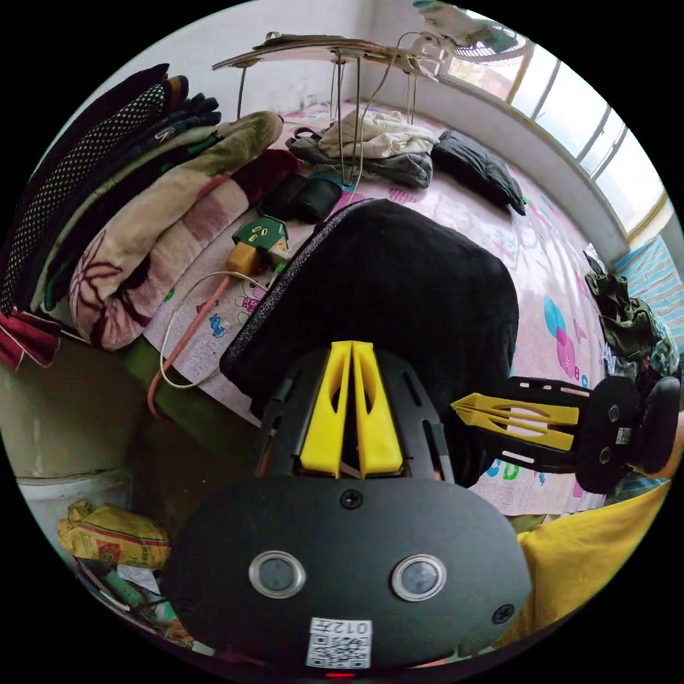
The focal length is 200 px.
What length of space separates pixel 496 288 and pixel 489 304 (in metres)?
0.033

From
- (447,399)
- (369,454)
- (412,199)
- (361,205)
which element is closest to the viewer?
(369,454)

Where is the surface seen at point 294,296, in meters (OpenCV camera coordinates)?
(-0.050, -0.051, 0.191)

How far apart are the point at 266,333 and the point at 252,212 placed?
1.157 feet

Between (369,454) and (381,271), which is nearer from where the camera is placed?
(369,454)

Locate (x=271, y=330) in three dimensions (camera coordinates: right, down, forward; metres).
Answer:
(-0.070, -0.017, 0.184)

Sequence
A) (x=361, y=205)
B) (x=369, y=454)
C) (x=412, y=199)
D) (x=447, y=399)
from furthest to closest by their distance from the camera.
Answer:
(x=412, y=199) → (x=361, y=205) → (x=447, y=399) → (x=369, y=454)

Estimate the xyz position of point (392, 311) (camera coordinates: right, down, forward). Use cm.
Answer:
(4.7, -3.7, 19.3)

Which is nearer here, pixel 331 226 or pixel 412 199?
pixel 331 226

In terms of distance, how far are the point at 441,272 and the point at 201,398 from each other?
363mm

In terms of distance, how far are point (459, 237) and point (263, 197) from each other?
0.390 metres

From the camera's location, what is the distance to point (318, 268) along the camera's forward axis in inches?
7.86

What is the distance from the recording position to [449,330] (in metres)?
0.194

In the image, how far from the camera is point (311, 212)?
33.3cm

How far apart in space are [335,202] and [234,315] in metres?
0.325

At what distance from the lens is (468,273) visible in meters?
0.212

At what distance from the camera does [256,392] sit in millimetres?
177

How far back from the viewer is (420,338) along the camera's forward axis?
7.48 inches

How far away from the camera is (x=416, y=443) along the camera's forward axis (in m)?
0.066

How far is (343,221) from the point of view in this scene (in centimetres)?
22.1

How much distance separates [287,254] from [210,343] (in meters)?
0.194

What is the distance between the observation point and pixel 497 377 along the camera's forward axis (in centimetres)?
19.2
